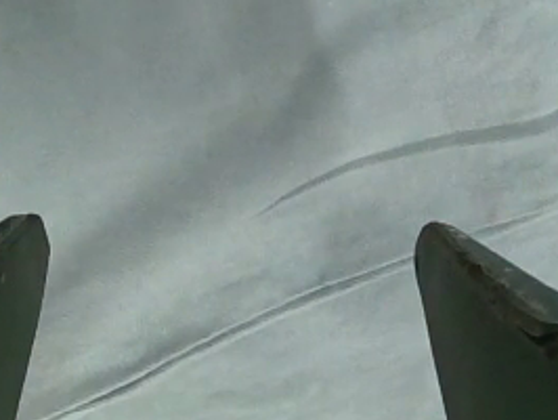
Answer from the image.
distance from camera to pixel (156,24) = 181 millimetres
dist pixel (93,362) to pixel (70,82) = 83 millimetres
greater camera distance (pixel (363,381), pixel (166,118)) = pixel (363,381)
